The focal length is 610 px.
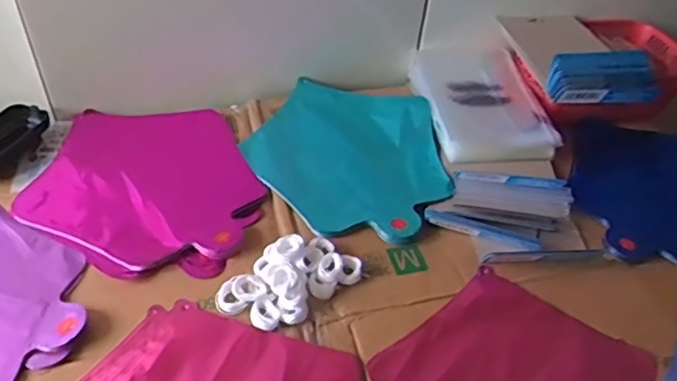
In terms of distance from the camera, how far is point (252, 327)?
1.780 ft

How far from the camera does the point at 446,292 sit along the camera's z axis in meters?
0.605

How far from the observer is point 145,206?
0.637 meters

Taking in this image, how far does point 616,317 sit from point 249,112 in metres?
0.474

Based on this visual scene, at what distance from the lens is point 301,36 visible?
107.8 cm

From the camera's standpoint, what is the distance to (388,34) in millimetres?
983

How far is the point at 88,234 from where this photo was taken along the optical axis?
608 millimetres

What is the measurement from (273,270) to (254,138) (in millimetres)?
210

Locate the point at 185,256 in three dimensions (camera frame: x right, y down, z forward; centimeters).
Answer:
(-14.9, 6.4, 59.6)

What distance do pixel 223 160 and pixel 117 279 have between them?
188mm

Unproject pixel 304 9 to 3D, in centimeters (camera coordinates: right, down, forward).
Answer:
(-5.7, -30.5, 102.8)

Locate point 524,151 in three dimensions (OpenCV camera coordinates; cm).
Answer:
(23.0, -4.8, 76.4)

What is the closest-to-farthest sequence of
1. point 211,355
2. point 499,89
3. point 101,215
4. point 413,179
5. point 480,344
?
point 211,355 < point 480,344 < point 101,215 < point 413,179 < point 499,89

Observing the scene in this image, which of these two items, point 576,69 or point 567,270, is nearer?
point 567,270

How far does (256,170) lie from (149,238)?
0.143m

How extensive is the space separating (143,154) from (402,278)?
317 mm

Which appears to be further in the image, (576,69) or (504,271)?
(576,69)

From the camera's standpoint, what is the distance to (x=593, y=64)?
0.763 meters

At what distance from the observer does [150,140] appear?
705 mm

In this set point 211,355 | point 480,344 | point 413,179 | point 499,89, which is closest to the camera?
point 211,355

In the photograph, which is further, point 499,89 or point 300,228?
point 499,89

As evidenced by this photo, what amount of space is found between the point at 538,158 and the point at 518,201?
0.095m

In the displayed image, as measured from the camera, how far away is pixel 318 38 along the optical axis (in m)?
1.067
